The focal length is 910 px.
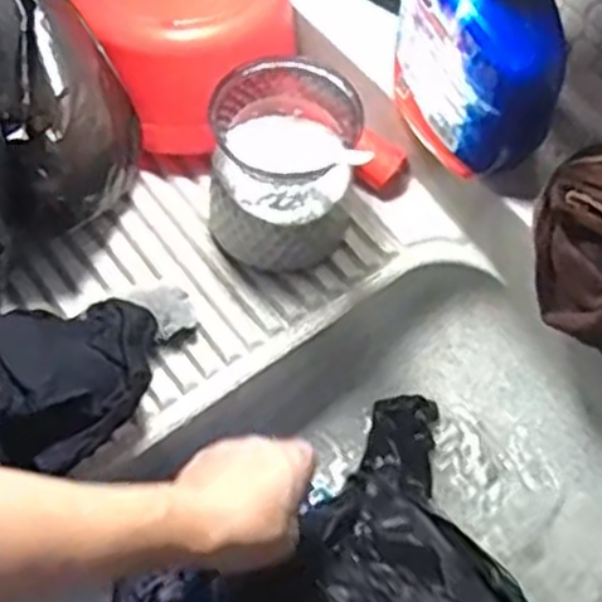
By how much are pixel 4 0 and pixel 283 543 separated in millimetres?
375

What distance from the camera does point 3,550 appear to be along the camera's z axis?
1.313 feet

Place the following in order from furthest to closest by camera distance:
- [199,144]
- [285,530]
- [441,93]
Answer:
[199,144] > [441,93] > [285,530]

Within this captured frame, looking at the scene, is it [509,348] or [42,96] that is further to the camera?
[509,348]

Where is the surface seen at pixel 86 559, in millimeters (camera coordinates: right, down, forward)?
(-101, 121, 437)

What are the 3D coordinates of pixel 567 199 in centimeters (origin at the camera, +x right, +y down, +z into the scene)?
(17.5, -6.7, 59.6)

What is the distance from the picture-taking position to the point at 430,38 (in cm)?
59.2

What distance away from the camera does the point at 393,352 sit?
0.747 m

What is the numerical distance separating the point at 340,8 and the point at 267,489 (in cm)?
41.8

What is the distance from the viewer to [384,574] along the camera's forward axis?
0.625 m

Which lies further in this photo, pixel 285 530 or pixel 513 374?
pixel 513 374

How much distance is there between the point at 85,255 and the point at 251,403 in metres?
0.166

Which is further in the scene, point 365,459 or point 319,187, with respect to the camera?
point 365,459

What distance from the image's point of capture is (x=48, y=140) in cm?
57.3

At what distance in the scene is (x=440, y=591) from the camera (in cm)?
60.4

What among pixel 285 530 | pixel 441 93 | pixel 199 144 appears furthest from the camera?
pixel 199 144

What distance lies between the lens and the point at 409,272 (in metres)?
0.699

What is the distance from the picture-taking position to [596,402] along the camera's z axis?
708 millimetres

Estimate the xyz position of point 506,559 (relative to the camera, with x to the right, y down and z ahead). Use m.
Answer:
(0.156, 0.195, 0.704)

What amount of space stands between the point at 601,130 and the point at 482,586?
12.75 inches

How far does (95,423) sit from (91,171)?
0.544 feet

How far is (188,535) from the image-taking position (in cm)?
47.6
